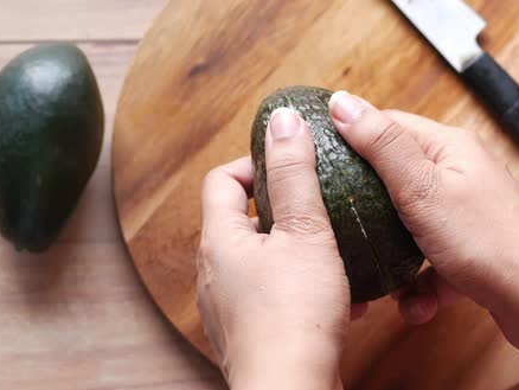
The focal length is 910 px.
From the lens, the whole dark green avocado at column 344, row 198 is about 16.2 inches away.
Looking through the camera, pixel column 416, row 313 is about 19.2 inches away.
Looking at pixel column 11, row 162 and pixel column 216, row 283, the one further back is pixel column 11, row 162.
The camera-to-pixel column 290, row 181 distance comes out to 15.6 inches.
